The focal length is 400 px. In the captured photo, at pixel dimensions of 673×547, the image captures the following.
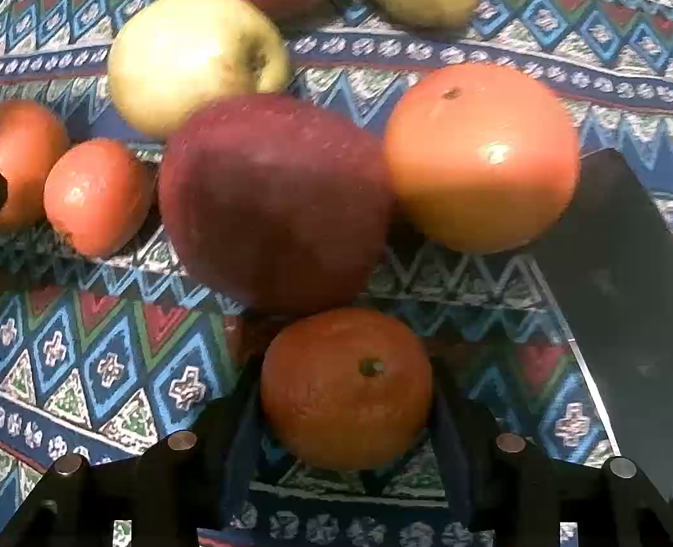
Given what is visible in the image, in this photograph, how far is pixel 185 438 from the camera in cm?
7.6

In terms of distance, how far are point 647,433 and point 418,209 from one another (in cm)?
12.6

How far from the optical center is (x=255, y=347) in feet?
0.46

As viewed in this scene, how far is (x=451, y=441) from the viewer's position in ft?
0.27

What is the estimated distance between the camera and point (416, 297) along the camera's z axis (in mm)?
142

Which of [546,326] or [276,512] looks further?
[546,326]

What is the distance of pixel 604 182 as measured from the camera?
0.453 feet

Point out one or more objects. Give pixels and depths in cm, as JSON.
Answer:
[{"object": "dark red apple", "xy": [274, 201], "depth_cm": 9.1}, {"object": "small orange", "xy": [347, 387], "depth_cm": 8.7}]

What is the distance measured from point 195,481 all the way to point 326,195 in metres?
0.07

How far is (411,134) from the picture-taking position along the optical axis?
10.8 cm

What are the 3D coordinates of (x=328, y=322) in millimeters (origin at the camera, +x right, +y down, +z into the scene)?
(-2, 13, 100)

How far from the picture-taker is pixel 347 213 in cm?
9.6

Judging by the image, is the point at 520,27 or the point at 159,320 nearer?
the point at 159,320

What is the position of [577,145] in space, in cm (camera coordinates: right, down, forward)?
(7.4, -3.9, 10.1)

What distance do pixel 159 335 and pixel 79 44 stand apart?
20.1cm

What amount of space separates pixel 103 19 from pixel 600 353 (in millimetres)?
325

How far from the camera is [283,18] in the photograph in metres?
0.16
